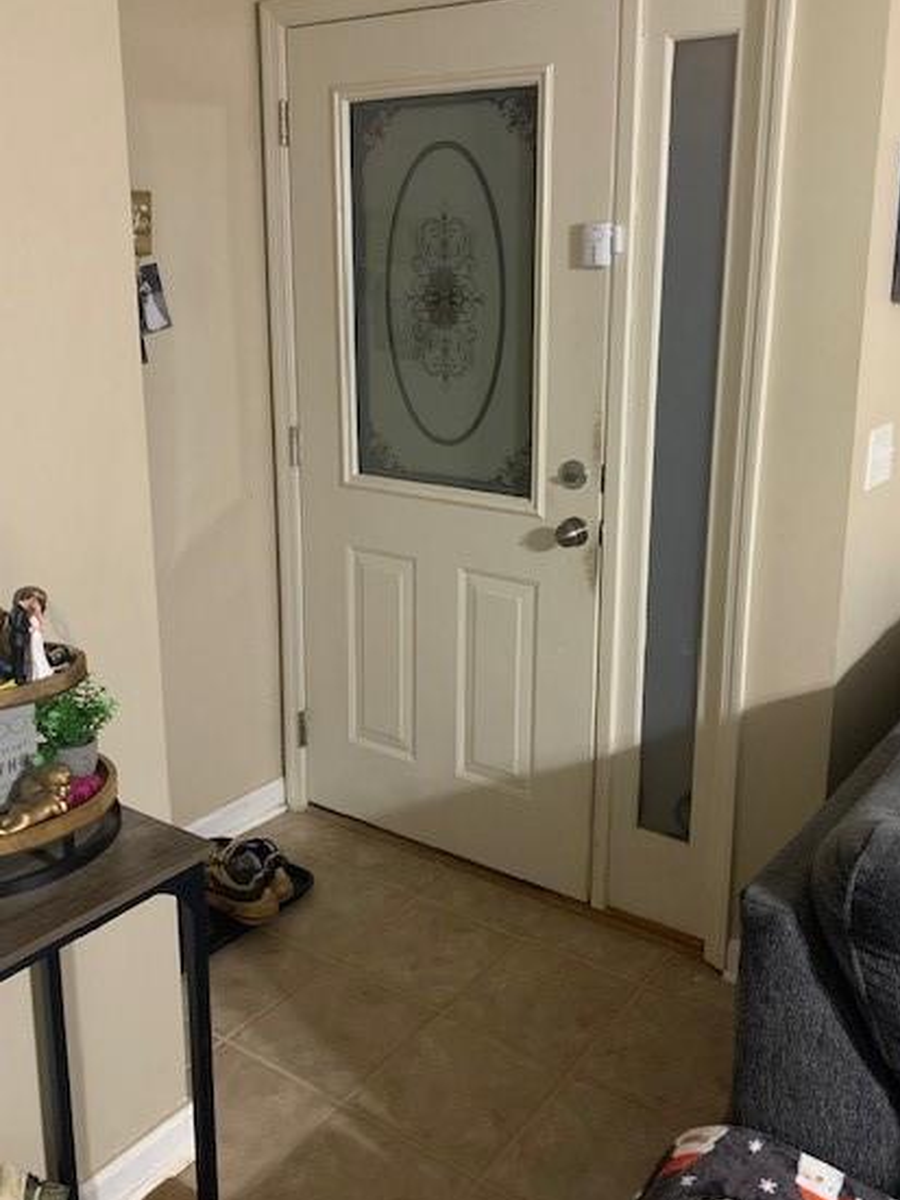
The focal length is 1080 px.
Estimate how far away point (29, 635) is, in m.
1.254
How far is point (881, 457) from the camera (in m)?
2.177
